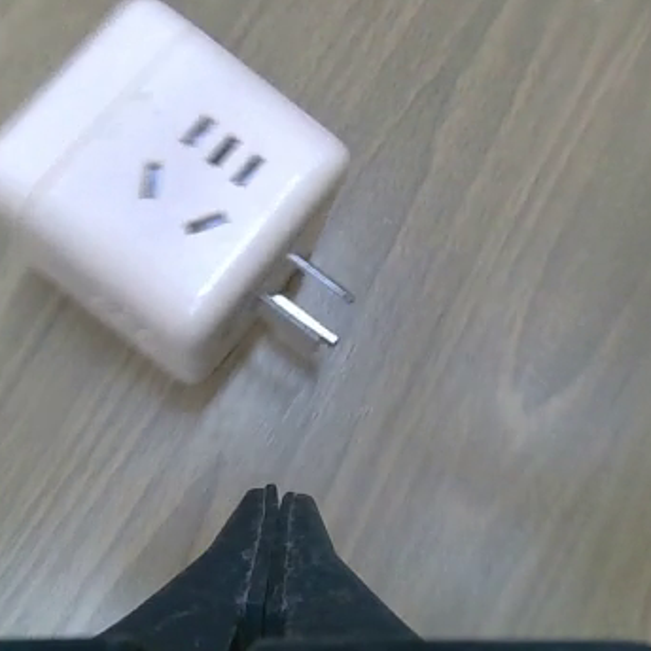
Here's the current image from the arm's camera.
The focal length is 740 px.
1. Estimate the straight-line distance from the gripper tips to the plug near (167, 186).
0.067 metres
